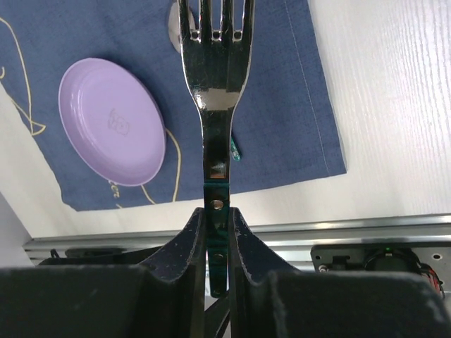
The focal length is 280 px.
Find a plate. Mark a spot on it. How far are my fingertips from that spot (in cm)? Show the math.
Where the fingertips would meet: pixel (218, 208), depth ≈ 14.9 cm
Plate: pixel (111, 120), depth ≈ 43.8 cm
Forward = object depth - fingertip depth = 43.8 - 14.9 = 28.9 cm
Right of the fingertips ≈ -17.8 cm
Down from the fingertips ≈ -10.2 cm
Straight-line distance = √(forward² + right² + down²) = √(28.9² + (-17.8)² + (-10.2)²) = 35.4 cm
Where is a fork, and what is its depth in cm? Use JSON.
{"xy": [215, 55], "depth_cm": 10.5}
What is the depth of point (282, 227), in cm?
41.3
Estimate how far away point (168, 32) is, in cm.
34.1
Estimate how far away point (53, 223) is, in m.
0.664
